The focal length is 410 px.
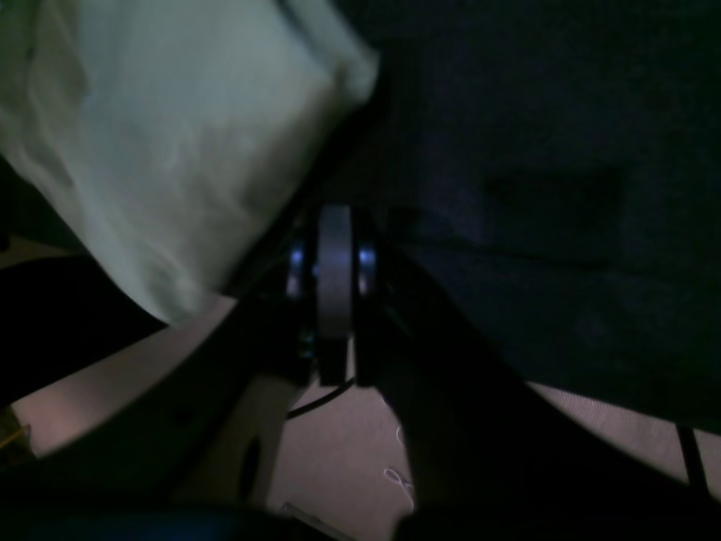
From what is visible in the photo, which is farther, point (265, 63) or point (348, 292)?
point (265, 63)

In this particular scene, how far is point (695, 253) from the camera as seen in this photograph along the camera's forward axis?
5.29 inches

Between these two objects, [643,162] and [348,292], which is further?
[643,162]

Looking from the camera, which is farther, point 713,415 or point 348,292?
point 713,415

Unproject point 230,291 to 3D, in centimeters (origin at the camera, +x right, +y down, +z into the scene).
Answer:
(-7.6, 1.2, 23.7)

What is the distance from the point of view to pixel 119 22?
185mm

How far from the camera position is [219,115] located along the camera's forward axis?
0.570 ft

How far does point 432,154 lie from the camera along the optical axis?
0.154 metres

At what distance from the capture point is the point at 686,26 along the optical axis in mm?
114

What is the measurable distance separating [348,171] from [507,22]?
2.94 inches

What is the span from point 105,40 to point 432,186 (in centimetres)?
17.4

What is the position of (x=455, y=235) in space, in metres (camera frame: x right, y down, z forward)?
(0.037, -0.014, 0.164)

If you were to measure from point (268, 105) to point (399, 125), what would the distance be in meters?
0.053

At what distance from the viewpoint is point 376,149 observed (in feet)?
0.533

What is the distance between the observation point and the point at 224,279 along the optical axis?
228 millimetres

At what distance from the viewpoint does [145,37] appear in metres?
0.181

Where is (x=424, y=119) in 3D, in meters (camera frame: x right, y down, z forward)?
(0.023, -0.055, 0.151)

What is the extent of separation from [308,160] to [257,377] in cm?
12.7

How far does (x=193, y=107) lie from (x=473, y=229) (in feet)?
0.432

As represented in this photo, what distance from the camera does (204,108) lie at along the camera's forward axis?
177 mm

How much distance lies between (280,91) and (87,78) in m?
0.126
